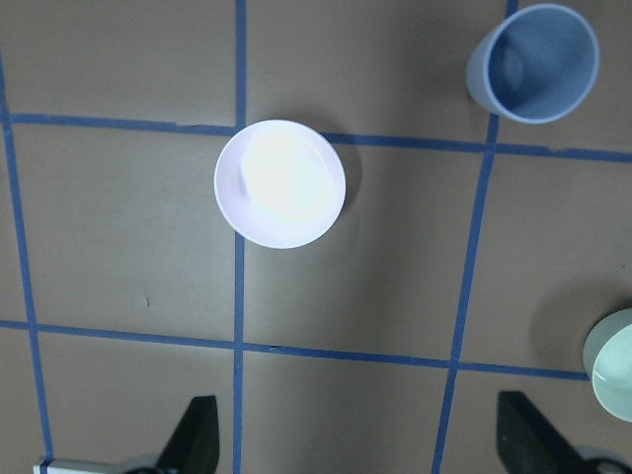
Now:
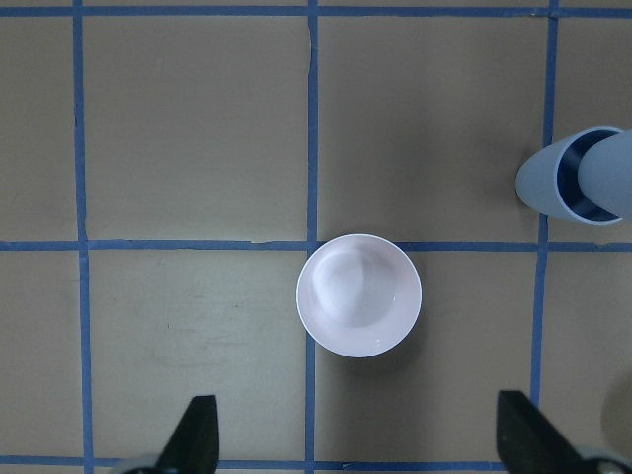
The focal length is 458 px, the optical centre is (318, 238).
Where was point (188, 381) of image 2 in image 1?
[121, 261]
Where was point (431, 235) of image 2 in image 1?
[368, 127]
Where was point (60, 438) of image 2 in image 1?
[5, 305]
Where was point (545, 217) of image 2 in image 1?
[496, 117]
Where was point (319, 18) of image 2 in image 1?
out of view
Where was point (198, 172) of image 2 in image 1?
[118, 41]
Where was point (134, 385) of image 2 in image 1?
[69, 261]
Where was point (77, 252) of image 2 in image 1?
[1, 125]
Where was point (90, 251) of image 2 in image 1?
[13, 124]
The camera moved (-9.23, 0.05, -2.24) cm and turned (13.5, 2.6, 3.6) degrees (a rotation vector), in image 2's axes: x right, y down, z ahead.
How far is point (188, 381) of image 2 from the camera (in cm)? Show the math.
In image 1: (121, 261)
Lens distortion: small
With the camera's turn undone = (121, 261) rotated by (-13.5, -2.6, -3.6) degrees = (92, 388)
Shift in x = 92 − 188 = -96 px
Pixels from centre = 92 − 318 = -226 px
Depth = (focal length × move right − pixels from centre × move ahead) ÷ shift = (458 × (-9.23) − (-226) × (-2.24)) ÷ (-96) = (-4227.34 − 506.24) ÷ (-96) = -4733.58 ÷ (-96) = 49.3 cm
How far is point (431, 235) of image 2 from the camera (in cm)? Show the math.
In image 1: (368, 127)
Lens distortion: small
With the camera's turn undone = (368, 127) rotated by (-13.5, -2.6, -3.6) degrees = (342, 235)
Shift in x = 342 − 431 = -89 px
Pixels from centre = 342 − 318 = 24 px
Depth = (focal length × move right − pixels from centre × move ahead) ÷ shift = (458 × (-9.23) − 24 × (-2.24)) ÷ (-89) = (-4227.34 − (-53.76)) ÷ (-89) = -4173.58 ÷ (-89) = 46.9 cm
